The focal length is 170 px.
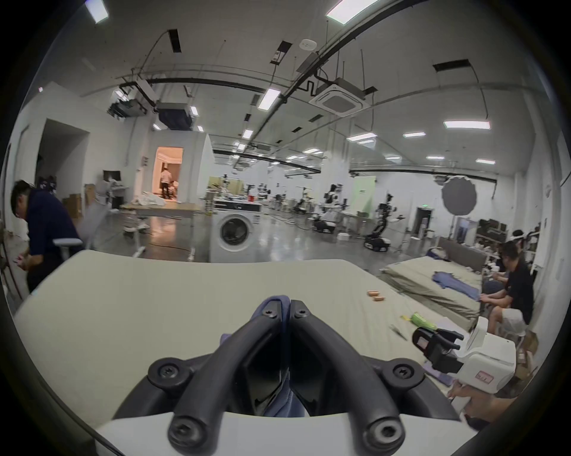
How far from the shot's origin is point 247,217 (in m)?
2.031

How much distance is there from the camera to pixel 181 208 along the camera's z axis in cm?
167.2

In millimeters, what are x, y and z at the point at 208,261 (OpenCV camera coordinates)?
(-1041, 453, 2085)

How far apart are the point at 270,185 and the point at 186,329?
8088mm

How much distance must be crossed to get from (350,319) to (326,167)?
7.385 m

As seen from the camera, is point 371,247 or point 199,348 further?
point 371,247

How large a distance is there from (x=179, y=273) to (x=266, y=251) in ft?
7.473

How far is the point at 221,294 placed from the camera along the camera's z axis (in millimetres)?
664

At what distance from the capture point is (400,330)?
524mm

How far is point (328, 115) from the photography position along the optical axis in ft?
22.225

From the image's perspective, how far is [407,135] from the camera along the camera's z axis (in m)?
5.783

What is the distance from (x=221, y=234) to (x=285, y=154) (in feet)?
25.264

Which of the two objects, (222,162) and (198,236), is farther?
(222,162)

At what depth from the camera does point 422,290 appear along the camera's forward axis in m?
1.190

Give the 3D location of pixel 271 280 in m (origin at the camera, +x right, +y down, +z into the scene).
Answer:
(-0.079, 0.277, 0.869)

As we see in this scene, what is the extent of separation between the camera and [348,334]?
20.59 inches

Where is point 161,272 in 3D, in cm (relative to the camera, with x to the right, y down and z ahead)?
(-63.3, 22.6, 69.2)

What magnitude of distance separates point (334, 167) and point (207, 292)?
743.2 cm

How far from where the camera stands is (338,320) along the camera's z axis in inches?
23.71

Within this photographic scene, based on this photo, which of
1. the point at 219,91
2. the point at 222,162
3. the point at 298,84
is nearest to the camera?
the point at 298,84

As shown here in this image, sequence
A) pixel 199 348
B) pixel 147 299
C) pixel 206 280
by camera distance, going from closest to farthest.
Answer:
pixel 199 348 < pixel 147 299 < pixel 206 280

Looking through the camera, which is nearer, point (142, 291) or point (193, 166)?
point (142, 291)

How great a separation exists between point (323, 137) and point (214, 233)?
7.872 m
